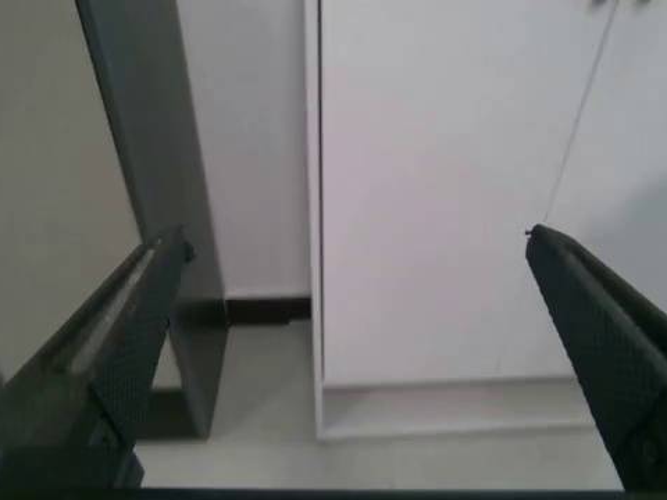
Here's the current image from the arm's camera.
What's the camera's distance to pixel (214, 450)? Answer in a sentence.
Pixel (214, 450) is at a depth of 67 centimeters.

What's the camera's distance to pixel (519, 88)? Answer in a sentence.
Pixel (519, 88) is at a depth of 39 centimeters.

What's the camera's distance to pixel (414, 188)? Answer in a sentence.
Pixel (414, 188) is at a depth of 43 centimeters.

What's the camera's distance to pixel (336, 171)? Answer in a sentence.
Pixel (336, 171) is at a depth of 42 centimeters.

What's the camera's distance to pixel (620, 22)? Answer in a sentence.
Pixel (620, 22) is at a depth of 36 centimeters.

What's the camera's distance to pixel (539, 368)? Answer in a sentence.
Pixel (539, 368) is at a depth of 62 centimeters.

